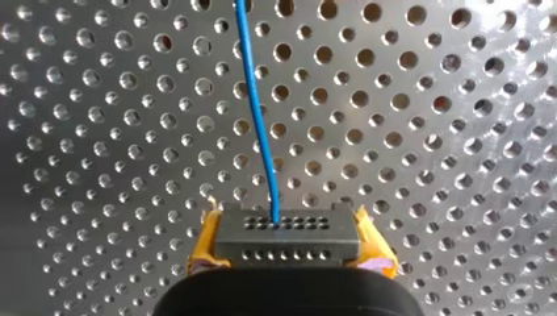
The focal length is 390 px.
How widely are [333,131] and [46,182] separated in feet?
0.570

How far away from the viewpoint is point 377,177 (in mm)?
217

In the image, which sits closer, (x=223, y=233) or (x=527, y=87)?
(x=223, y=233)

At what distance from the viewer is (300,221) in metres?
0.121

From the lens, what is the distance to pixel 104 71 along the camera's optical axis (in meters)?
0.207

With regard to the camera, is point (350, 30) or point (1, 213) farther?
point (1, 213)

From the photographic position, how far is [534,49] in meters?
0.184

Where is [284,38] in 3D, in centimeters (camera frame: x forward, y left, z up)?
(19.2, -0.2, 6.3)

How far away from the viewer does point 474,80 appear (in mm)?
192

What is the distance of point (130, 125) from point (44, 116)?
5.0 cm

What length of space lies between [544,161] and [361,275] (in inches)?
6.86

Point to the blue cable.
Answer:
[259,124]

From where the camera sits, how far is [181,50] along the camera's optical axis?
199 mm

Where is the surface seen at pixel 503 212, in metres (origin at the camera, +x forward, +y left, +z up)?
(0.219, -0.123, -0.024)

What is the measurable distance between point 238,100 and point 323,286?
0.144m

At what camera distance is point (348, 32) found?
0.626 feet

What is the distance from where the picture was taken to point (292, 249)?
0.109m

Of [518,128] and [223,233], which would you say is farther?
[518,128]

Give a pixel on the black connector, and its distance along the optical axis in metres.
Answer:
(287, 238), 0.110 metres
